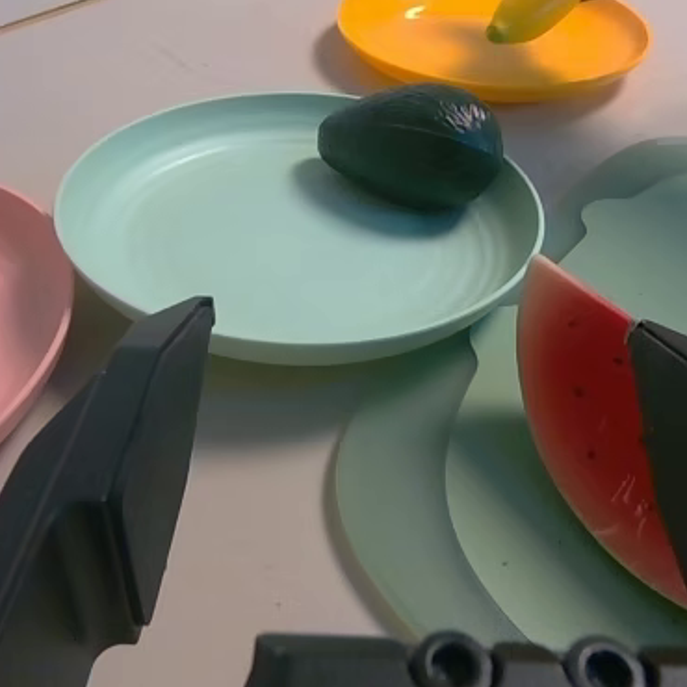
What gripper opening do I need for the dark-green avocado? 5.1 centimeters
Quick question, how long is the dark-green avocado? 8.2 centimeters
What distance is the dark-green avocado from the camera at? 30.3 centimeters
